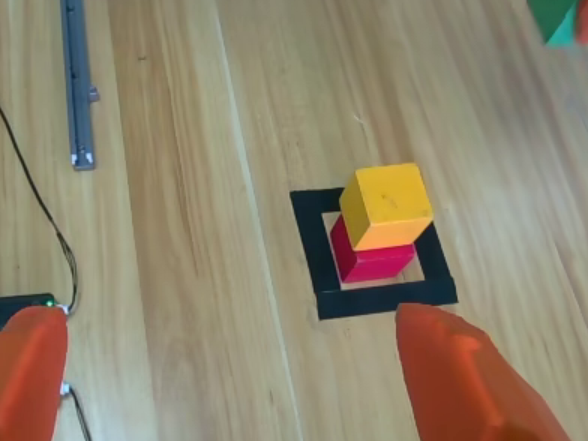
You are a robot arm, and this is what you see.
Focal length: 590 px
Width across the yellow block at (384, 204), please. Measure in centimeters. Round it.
5
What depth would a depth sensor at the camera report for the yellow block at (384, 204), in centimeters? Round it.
35
